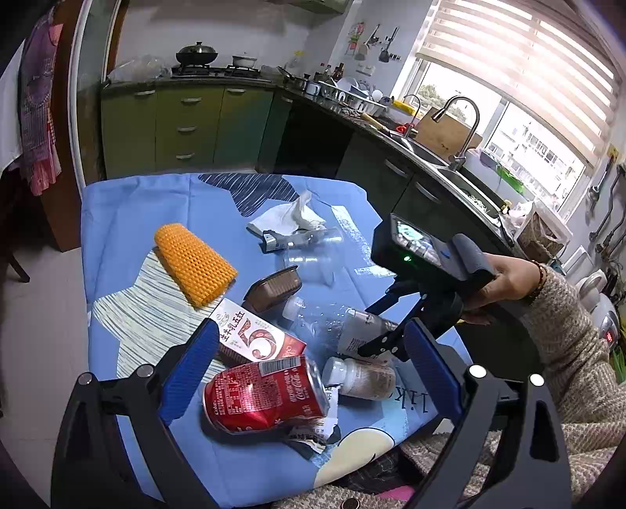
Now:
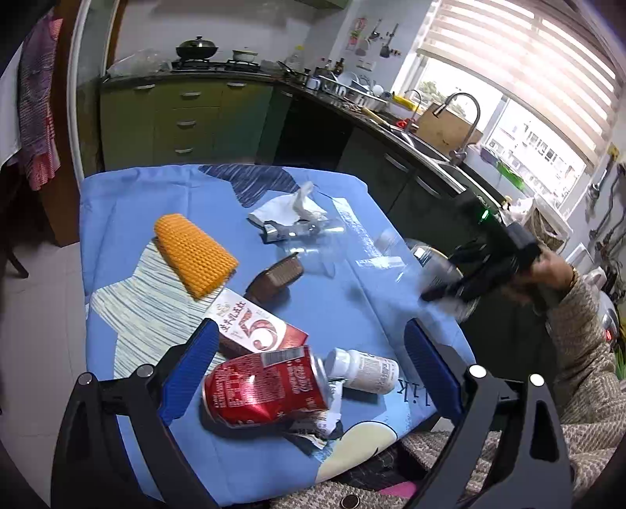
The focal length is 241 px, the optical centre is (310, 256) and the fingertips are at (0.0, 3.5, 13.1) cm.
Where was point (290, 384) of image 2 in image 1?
[287, 392]
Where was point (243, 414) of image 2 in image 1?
[242, 421]
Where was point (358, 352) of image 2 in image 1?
[355, 361]
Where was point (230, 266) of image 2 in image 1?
[230, 276]
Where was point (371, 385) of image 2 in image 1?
[369, 392]
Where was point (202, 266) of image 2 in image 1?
[202, 276]
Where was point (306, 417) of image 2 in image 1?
[304, 423]
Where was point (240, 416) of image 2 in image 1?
[239, 423]
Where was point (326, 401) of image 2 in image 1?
[322, 409]
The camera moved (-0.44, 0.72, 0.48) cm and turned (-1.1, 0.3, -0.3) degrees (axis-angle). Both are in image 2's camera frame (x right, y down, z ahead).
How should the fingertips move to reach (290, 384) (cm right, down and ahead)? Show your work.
Same point in image 1: (287, 392)
Lens distortion: too large to triangulate
Estimated depth ≈ 17.4 cm
Right of the camera ≈ -1.7 cm
Down from the camera ≈ 10.3 cm
From the fingertips = (right, down, depth) − fingertips = (-1.7, 10.3, 17.4) − (0.0, 3.5, 13.1) = (-1.7, 6.8, 4.3) cm
Between the fingers? no
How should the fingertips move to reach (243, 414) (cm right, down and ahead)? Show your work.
Same point in image 1: (242, 421)
Lens distortion: too large to triangulate
Estimated depth ≈ 16.3 cm
Right of the camera ≈ -5.6 cm
Down from the camera ≈ 13.1 cm
From the fingertips = (right, down, depth) − fingertips = (-5.6, 13.1, 16.3) − (0.0, 3.5, 13.1) = (-5.6, 9.6, 3.2) cm
Between the fingers? no
